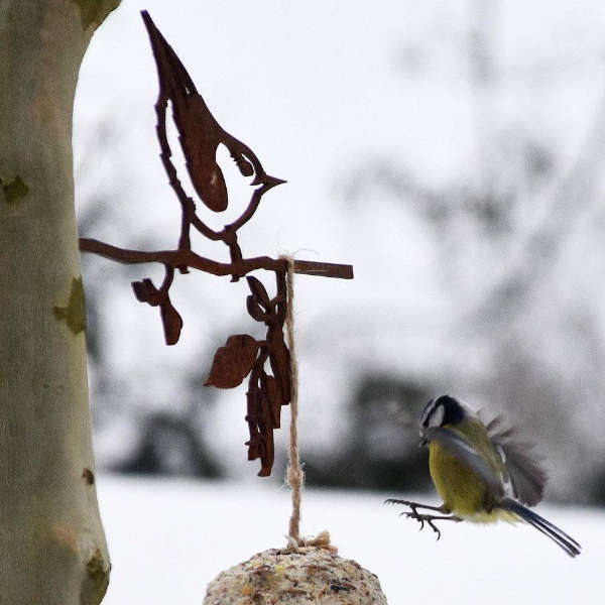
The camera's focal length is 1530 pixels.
Does the rusty metal ornament at column 185, row 257 measure wider than 9.3 cm across? Answer in JSON.
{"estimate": true}
Which object, the hanging twine at column 294, row 453 or the rusty metal ornament at column 185, row 257, has the longer longest side? Answer in JSON.
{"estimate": "rusty metal ornament"}
distance from the rusty metal ornament at column 185, row 257 to the hanging twine at column 294, row 453 (centimetres)? Round it. Answer in JSON.
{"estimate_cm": 13}
Tell me how far into the scene the hanging twine at column 294, row 453 sits, measured from the camera. (Unit: centimetres) Round it. Answer in JSON.
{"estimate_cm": 87}
